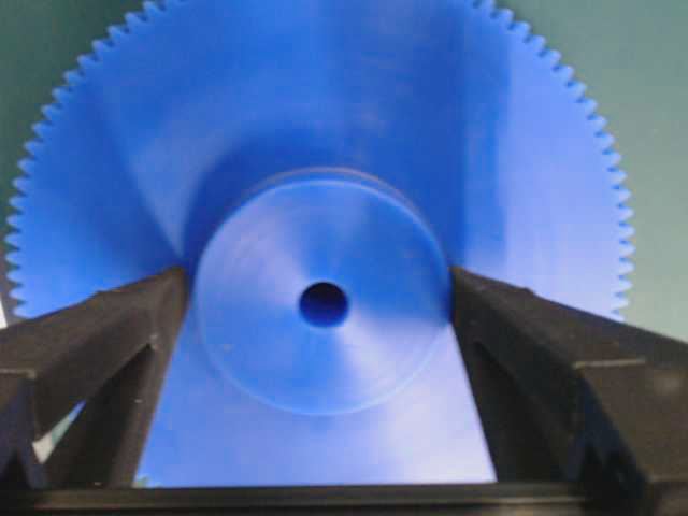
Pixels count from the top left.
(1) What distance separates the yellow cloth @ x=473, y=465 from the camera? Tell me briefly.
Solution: The camera can't see the yellow cloth from here.
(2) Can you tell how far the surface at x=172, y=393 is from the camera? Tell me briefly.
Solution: Roughly 19cm from the viewpoint.
